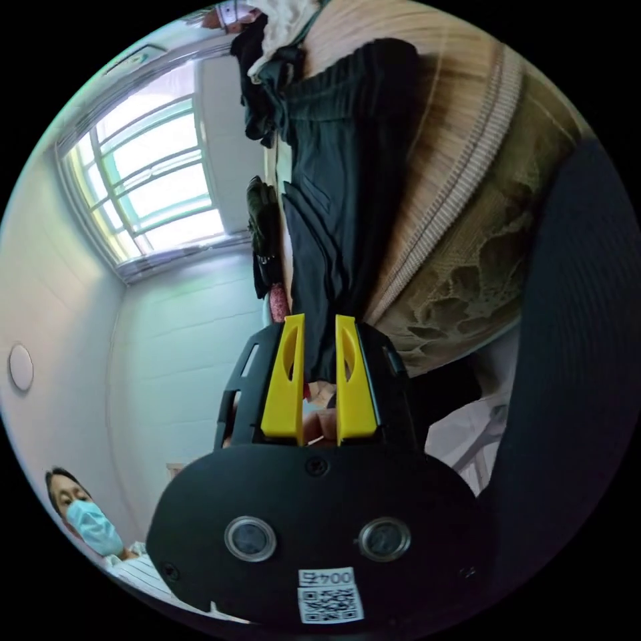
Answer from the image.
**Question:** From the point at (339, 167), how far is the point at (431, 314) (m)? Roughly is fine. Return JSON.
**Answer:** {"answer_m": 0.13}

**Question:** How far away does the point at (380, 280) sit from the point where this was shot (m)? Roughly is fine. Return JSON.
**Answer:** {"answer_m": 0.13}

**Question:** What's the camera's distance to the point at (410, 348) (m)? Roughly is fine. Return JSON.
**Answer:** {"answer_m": 0.16}

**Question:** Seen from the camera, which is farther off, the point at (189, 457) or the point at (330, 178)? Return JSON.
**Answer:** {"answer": "point at (189, 457)"}

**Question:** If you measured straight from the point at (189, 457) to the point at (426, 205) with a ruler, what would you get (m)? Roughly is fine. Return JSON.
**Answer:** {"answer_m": 2.13}

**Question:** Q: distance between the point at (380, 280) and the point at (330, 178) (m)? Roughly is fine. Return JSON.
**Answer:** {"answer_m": 0.11}

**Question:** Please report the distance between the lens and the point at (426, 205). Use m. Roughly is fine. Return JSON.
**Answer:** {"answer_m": 0.07}

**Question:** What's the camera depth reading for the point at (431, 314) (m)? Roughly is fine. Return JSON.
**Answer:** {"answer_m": 0.12}

